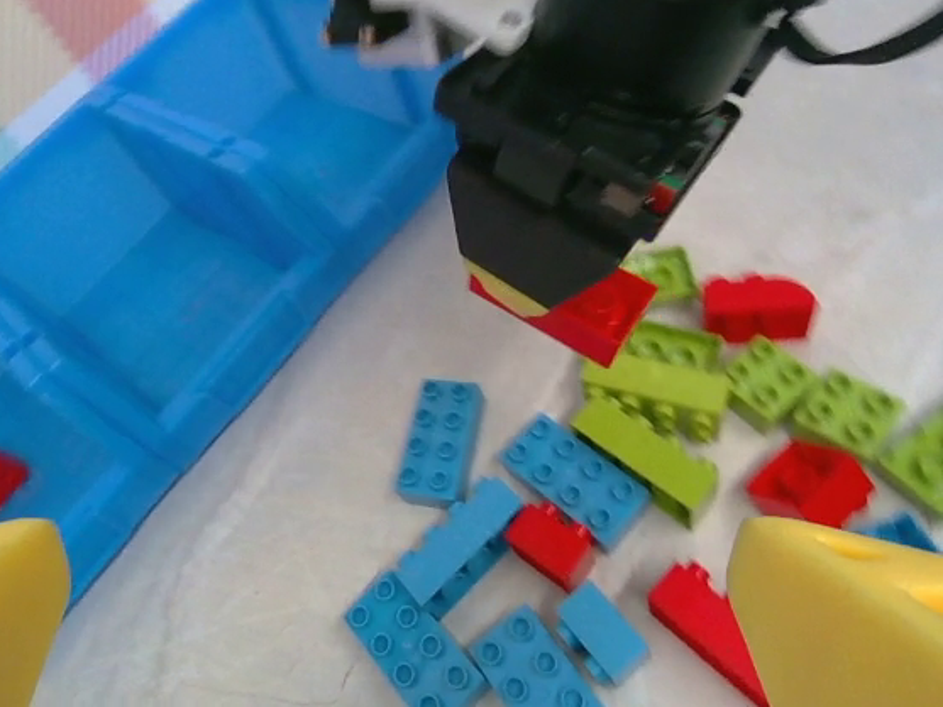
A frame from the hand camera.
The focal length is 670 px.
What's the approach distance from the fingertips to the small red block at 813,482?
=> 13.7 centimeters
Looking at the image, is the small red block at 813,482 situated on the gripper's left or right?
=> right
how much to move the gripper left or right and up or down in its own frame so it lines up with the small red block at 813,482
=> 16.8 centimeters to the right and 10.8 centimeters down
